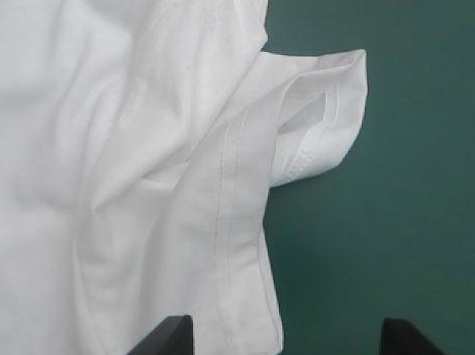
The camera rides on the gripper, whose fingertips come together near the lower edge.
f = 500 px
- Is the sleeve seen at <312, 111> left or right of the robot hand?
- Right.
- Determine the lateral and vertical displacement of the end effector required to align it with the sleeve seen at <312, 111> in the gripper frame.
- 0.013 m to the right, then 0.037 m up.
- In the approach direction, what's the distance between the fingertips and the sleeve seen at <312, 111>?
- About 0.143 m.
